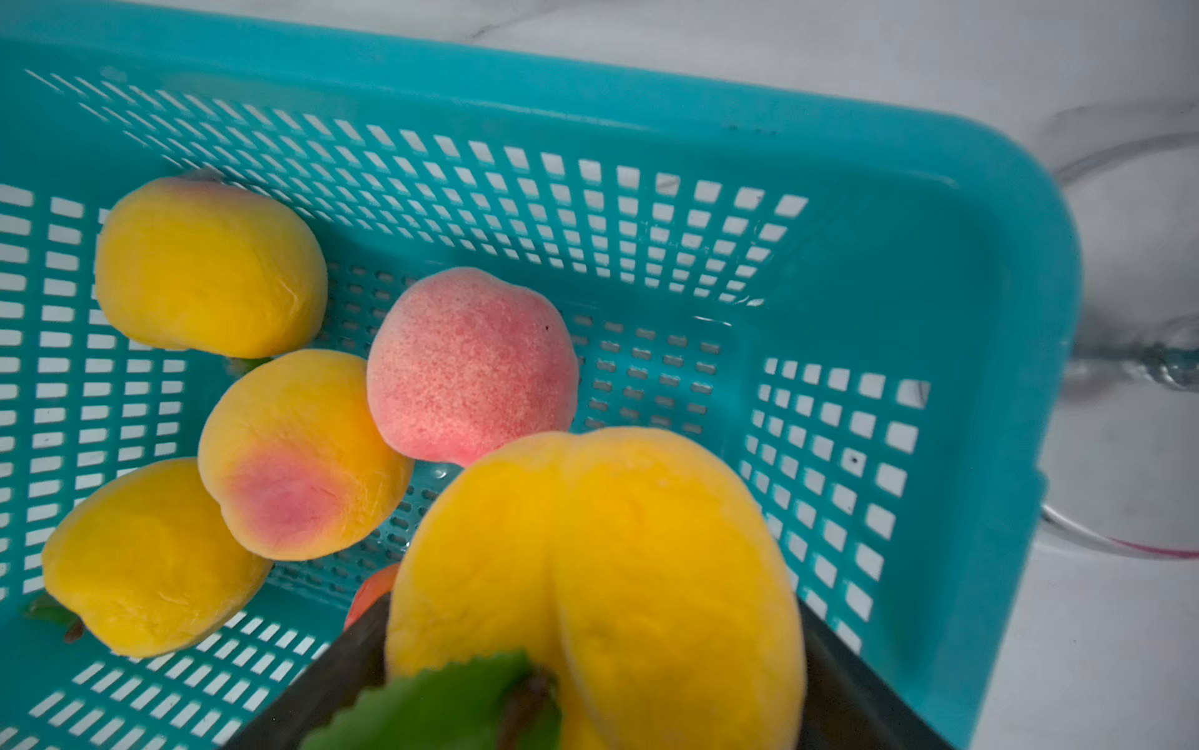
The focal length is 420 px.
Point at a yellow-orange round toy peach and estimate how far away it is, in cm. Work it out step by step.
Position in the image: (305, 477)
Endpoints: (258, 367), (344, 548)
Span in pixels = sqrt((344 - 258)^2 + (548 - 367)^2) = 200 px
Physical span: about 7.2 cm
Distance from the camera = focal length * physical span / span in pixels = 420 * 7.2 / 200 = 15.1 cm
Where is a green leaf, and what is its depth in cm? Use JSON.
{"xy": [493, 680], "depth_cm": 6.2}
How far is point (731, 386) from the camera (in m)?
0.19
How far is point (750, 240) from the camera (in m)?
0.13
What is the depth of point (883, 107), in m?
0.08
